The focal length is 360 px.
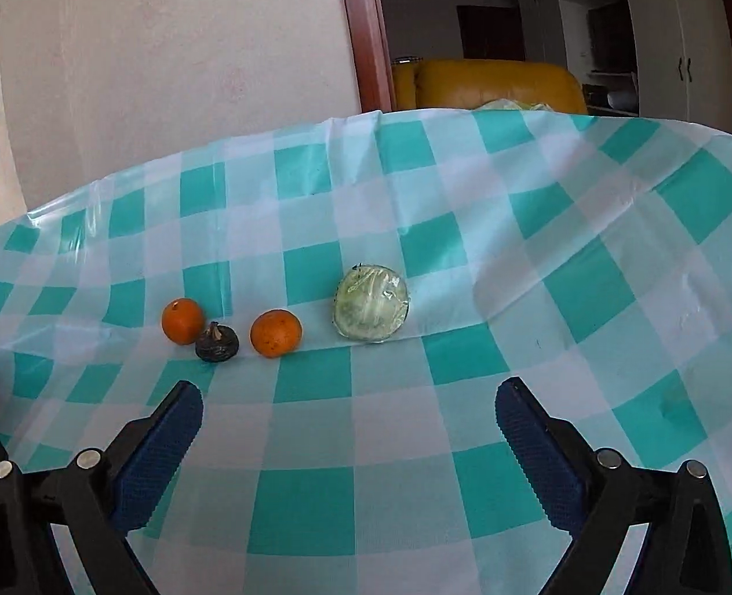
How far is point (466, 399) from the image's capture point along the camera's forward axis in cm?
22.3

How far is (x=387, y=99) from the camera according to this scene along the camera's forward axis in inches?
25.07

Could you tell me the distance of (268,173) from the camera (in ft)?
1.16

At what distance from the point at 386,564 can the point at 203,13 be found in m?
0.92

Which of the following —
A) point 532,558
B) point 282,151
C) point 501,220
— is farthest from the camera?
point 282,151

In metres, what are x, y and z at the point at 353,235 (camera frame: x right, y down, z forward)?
(-0.012, -0.060, 0.343)

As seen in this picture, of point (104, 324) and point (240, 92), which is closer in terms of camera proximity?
point (104, 324)

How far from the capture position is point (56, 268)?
1.132 ft

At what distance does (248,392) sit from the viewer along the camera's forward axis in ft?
0.83

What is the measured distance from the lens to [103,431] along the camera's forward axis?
0.716 feet

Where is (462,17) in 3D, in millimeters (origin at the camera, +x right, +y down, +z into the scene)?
(1241, -3418, 3291)

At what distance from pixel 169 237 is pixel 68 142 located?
740 millimetres

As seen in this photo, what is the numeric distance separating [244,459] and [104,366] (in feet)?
0.70

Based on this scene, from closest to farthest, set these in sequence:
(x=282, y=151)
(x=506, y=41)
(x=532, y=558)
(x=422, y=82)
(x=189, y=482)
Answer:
(x=532, y=558) < (x=189, y=482) < (x=282, y=151) < (x=422, y=82) < (x=506, y=41)

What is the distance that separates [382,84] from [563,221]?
0.53m

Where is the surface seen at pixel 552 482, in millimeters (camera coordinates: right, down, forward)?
(46, 45, 70)

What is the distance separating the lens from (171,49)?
22.59 inches

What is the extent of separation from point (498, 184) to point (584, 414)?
0.734 feet

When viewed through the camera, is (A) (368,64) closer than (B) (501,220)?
No

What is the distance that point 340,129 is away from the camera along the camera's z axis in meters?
0.35

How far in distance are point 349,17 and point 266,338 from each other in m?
0.64

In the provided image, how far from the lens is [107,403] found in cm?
24.6

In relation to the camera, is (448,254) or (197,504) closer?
(197,504)
